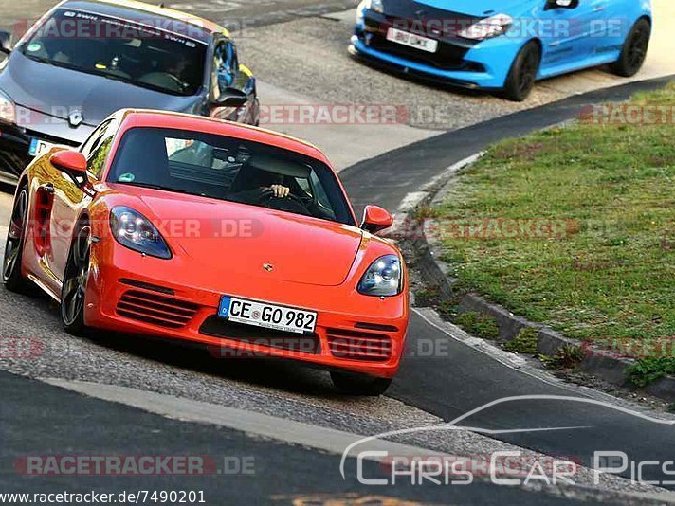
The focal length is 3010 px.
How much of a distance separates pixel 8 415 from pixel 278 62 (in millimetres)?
30029

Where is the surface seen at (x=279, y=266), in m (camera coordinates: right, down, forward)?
(-0.31, 0.07, 15.99)

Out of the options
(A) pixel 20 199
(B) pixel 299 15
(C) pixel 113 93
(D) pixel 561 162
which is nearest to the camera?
(A) pixel 20 199

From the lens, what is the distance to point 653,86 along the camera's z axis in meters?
44.7

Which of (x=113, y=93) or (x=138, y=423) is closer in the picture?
(x=138, y=423)

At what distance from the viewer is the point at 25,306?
59.3ft

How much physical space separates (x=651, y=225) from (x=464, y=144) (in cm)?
1126

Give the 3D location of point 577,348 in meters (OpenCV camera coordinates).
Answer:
(1.55, 0.61, 19.43)

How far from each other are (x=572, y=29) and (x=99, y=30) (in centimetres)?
1580

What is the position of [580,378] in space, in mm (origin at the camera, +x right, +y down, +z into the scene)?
(1528, 789, 18941)

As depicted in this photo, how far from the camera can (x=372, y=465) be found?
1164cm

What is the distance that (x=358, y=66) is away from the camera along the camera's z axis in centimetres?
4203

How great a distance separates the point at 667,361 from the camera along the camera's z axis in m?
18.2

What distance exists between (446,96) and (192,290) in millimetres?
25754

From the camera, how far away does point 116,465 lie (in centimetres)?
1081

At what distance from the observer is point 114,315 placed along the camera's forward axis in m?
15.5

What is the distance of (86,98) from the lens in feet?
84.1

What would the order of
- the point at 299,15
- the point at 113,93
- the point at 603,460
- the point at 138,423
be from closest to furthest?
the point at 138,423, the point at 603,460, the point at 113,93, the point at 299,15

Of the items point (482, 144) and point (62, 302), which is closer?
point (62, 302)

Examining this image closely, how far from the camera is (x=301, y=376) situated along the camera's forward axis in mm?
17531

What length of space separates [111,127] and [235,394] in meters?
4.93

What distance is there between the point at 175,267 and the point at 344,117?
22162 mm
